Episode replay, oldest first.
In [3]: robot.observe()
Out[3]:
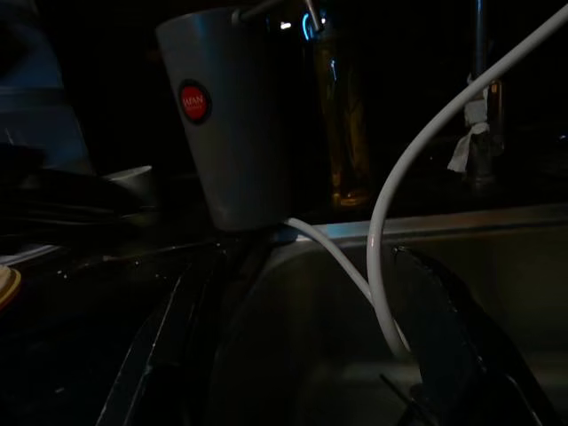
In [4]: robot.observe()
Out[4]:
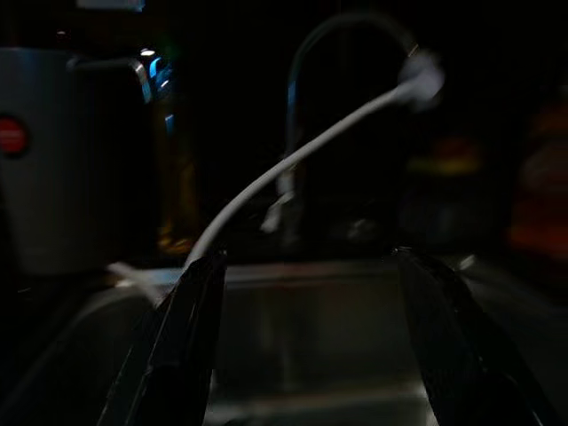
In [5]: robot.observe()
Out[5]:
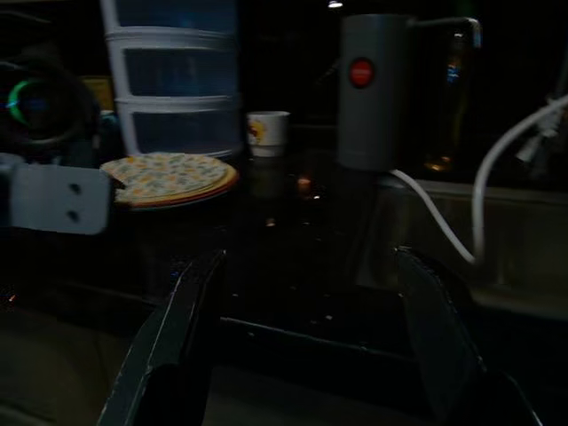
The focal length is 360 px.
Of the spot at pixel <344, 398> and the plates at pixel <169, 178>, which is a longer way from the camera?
the plates at pixel <169, 178>

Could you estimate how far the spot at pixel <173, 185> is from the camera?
45.9 centimeters

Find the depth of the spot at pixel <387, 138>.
59.7 centimeters

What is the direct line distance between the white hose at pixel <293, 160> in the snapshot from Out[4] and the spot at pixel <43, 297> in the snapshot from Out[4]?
30.4 centimeters

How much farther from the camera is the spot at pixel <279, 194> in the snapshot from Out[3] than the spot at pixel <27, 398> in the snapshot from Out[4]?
14.5 centimeters

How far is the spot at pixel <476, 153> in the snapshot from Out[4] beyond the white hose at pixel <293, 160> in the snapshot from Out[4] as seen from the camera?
12.4 centimeters

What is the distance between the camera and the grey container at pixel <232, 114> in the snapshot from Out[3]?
38.7 centimeters

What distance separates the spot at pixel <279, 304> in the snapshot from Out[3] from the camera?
39.0 centimeters

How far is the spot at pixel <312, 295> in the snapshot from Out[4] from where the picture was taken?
48.2 centimeters

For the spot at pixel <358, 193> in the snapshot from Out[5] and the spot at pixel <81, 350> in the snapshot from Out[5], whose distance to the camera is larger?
the spot at pixel <358, 193> in the snapshot from Out[5]

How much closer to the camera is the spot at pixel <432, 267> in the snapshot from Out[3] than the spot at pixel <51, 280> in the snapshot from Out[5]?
19.6 centimeters

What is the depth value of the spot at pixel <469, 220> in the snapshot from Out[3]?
40.0 centimeters

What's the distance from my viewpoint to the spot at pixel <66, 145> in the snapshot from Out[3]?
52.9 centimeters

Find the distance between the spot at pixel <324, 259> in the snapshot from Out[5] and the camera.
33.5 centimeters

